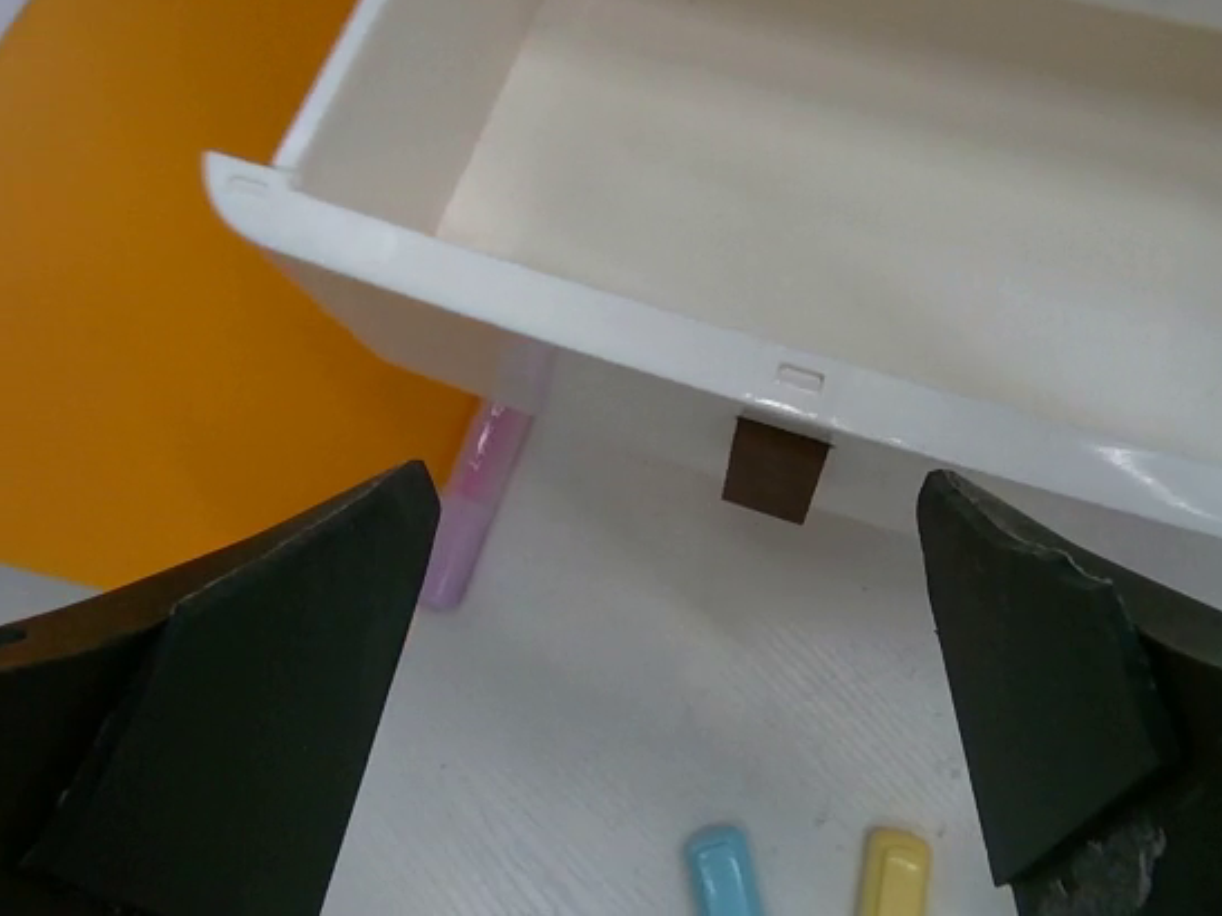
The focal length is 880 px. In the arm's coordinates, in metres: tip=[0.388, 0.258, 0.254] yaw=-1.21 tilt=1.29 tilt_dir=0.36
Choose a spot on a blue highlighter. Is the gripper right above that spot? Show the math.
Blue highlighter: pixel (718, 850)
Spot straight below the gripper: (699, 650)
Offset right in the picture ~ 0.009 m
Offset up in the picture ~ -0.074 m
Picture right, in the arm's axes = (cos(yaw), sin(yaw)) = (cos(-1.21), sin(-1.21)) = (0.353, -0.936)
Picture up, in the arm's axes = (-sin(yaw), cos(yaw)) = (0.936, 0.353)
Move = offset right * picture right + offset up * picture up = 0.009 * (0.353, -0.936) + (-0.074) * (0.936, 0.353) = (-0.066, -0.035) m
New position = tip + move = (0.388, 0.258) + (-0.066, -0.035) = (0.322, 0.223) m
Distance to move = sqrt((-0.066)**2 + (-0.035)**2) = 0.075 m
Lined up (within 0.02 m)? 0.075 >= 0.02, so no
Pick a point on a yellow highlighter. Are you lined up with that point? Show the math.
Yellow highlighter: pixel (896, 859)
Spot straight below the gripper: (699, 650)
Offset right in the picture ~ 0.075 m
Offset up in the picture ~ -0.076 m
Picture right, in the arm's axes = (cos(yaw), sin(yaw)) = (cos(-1.21), sin(-1.21)) = (0.353, -0.936)
Picture up, in the arm's axes = (-sin(yaw), cos(yaw)) = (0.936, 0.353)
Move = offset right * picture right + offset up * picture up = 0.075 * (0.353, -0.936) + (-0.076) * (0.936, 0.353) = (-0.045, -0.097) m
New position = tip + move = (0.388, 0.258) + (-0.045, -0.097) = (0.343, 0.161) m
Distance to move = sqrt((-0.045)**2 + (-0.097)**2) = 0.107 m
Lined up (within 0.02 m)? 0.107 >= 0.02, so no
